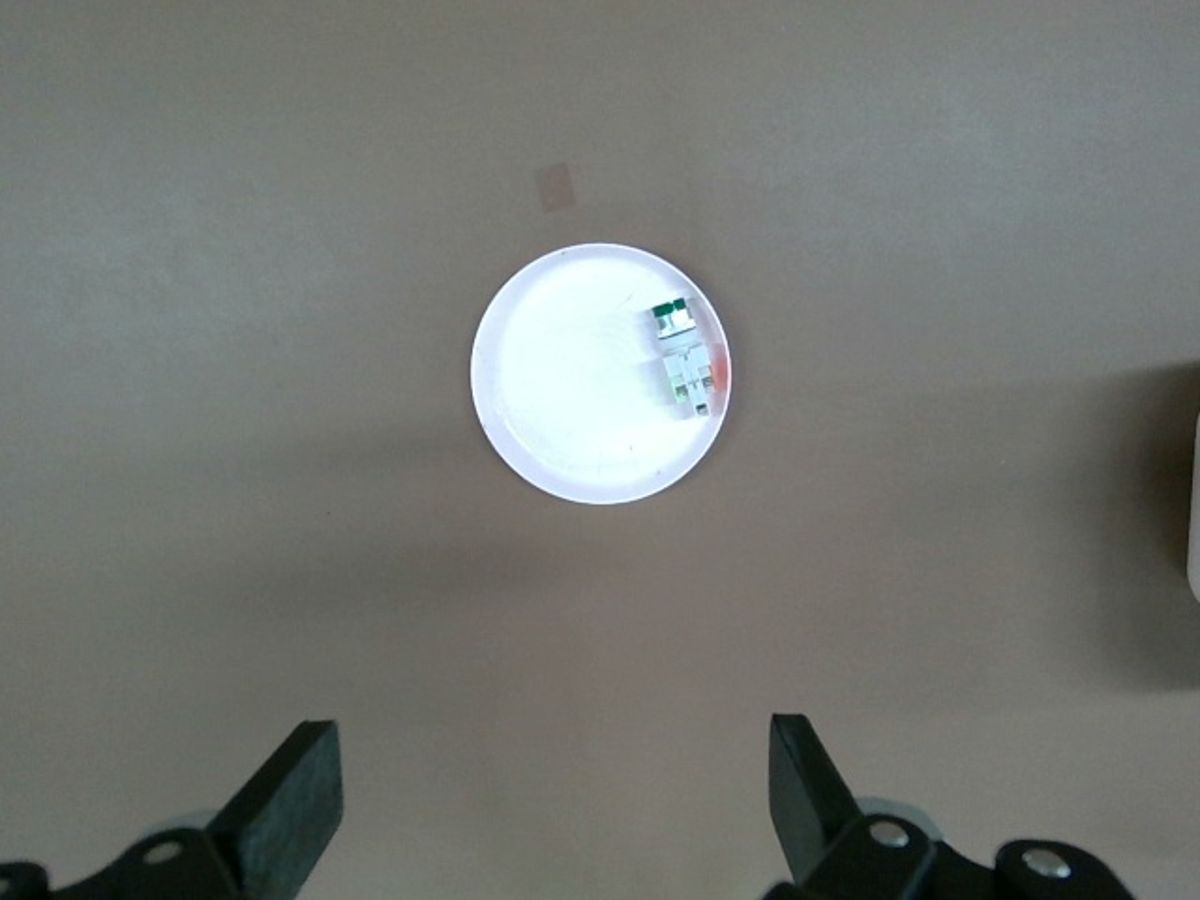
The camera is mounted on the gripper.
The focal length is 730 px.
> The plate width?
18.3 centimetres
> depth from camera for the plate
53.4 centimetres
